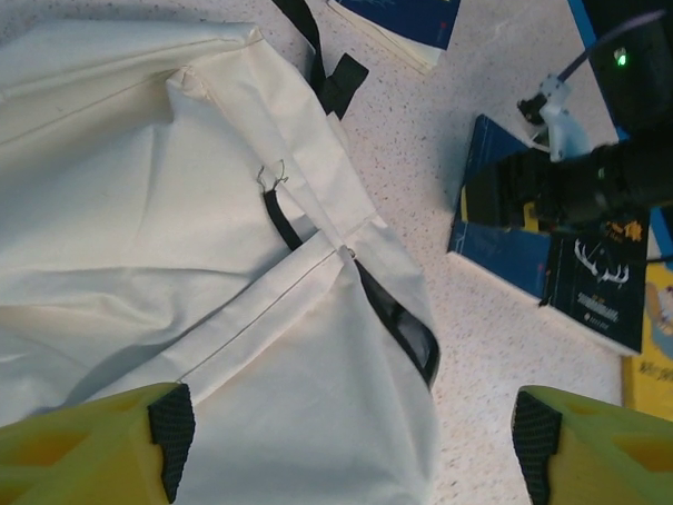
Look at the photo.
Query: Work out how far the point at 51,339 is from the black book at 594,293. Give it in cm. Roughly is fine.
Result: 53 cm
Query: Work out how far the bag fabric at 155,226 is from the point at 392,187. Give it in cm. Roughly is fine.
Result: 23 cm
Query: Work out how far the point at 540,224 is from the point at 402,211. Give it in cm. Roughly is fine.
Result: 12 cm
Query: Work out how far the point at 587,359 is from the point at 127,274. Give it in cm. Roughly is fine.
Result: 49 cm
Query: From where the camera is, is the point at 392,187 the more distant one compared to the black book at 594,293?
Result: no
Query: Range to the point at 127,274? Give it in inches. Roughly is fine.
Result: 10 in
